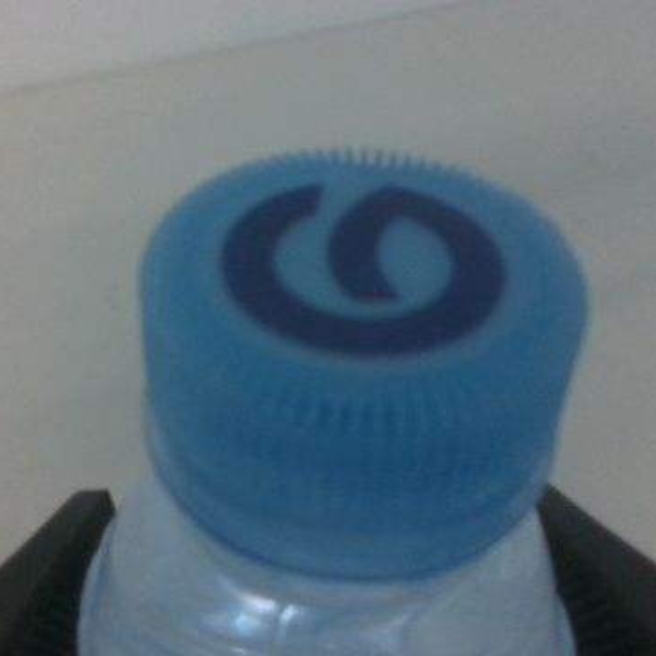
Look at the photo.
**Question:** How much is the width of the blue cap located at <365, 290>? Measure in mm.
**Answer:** ~167 mm

